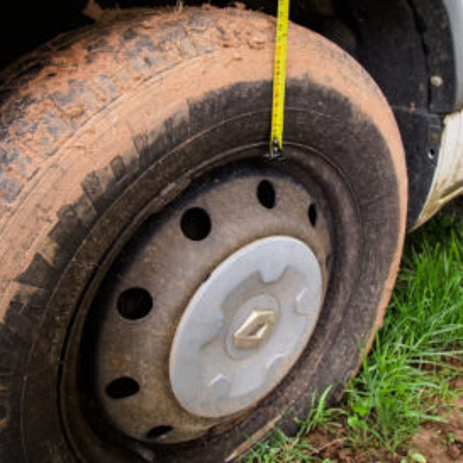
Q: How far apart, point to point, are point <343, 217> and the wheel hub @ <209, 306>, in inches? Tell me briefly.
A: 10.7 inches
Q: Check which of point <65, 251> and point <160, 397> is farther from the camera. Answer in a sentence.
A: Point <160, 397> lies farther out.
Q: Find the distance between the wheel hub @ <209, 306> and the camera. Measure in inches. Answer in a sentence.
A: It's about 27.6 inches away.
